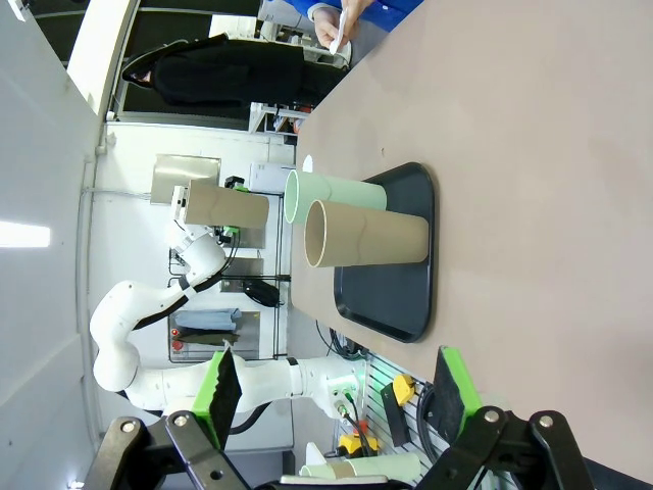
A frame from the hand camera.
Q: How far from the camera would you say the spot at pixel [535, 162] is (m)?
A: 0.325 m
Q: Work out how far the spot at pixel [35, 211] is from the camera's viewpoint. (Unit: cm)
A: 232.7 cm
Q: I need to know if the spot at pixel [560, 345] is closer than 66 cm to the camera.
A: yes
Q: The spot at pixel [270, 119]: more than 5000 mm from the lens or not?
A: no
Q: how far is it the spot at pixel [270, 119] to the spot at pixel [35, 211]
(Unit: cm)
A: 254.3 cm
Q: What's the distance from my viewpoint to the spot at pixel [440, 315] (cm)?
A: 46.8 cm
